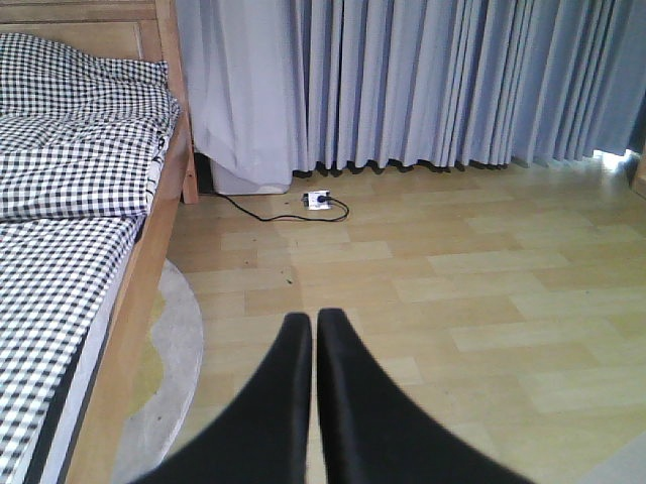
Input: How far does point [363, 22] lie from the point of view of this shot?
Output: 210 cm
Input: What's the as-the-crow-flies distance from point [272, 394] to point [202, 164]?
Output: 219 cm
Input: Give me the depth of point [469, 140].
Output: 237 cm
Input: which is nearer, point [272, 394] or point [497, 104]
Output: point [272, 394]
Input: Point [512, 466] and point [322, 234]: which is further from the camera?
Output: point [322, 234]
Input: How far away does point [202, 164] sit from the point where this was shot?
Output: 220 cm
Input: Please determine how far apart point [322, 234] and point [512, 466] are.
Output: 105 cm
